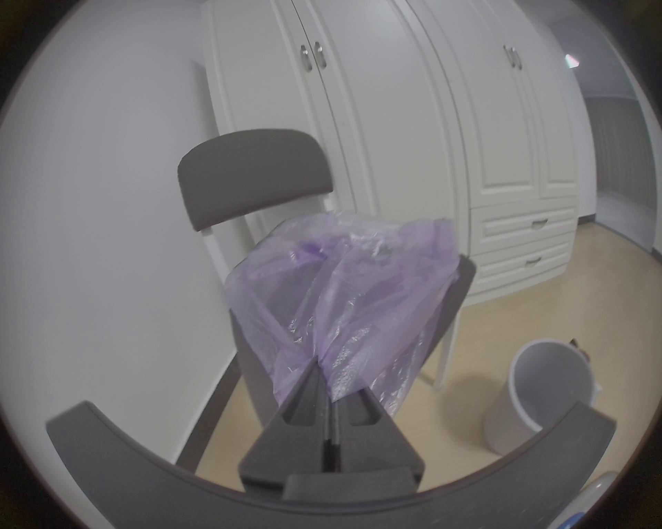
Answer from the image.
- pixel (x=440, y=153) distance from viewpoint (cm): 45
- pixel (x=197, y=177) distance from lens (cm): 30
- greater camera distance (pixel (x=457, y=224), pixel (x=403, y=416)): pixel (x=457, y=224)
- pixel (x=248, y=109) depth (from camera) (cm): 45
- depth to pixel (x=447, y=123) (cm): 40
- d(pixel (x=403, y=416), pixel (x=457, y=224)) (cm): 64
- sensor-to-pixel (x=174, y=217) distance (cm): 51
